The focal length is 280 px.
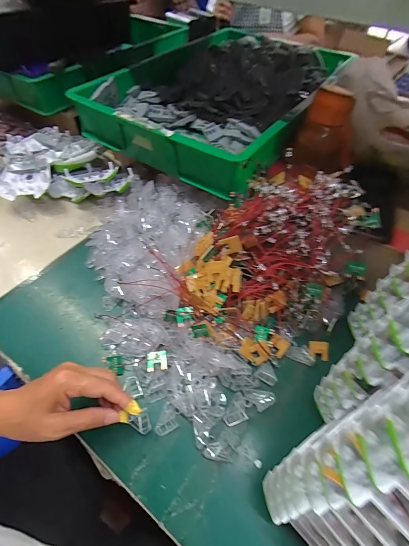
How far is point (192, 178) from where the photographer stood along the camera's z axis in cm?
47.4

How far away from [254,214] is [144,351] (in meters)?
0.236

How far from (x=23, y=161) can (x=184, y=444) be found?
0.602 m

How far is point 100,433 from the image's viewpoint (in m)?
0.328

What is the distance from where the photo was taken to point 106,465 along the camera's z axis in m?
0.314

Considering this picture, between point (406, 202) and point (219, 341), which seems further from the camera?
point (406, 202)

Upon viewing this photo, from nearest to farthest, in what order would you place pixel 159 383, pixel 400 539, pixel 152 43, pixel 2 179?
pixel 400 539
pixel 159 383
pixel 2 179
pixel 152 43

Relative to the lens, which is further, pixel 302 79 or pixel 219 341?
pixel 302 79

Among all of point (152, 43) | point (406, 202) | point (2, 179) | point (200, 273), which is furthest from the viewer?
point (152, 43)

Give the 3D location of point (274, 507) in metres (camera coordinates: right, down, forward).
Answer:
(0.070, 0.236, 0.280)

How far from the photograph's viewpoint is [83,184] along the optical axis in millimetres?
547

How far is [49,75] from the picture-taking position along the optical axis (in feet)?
1.917

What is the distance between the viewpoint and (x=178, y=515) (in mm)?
288

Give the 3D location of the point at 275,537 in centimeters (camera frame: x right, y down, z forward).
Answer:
(7.2, 27.2, 28.5)

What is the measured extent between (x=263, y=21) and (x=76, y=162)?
0.965 m

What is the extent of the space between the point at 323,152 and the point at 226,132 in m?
0.173

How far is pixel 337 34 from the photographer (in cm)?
214.1

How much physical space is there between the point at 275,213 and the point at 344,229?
101mm

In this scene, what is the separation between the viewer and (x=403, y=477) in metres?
0.162

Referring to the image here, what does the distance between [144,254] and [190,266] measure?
0.297 ft

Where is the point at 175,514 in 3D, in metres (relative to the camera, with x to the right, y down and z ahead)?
(-0.030, 0.251, 0.289)

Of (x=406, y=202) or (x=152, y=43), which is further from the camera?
(x=152, y=43)

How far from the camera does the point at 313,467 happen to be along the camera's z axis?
8.63 inches
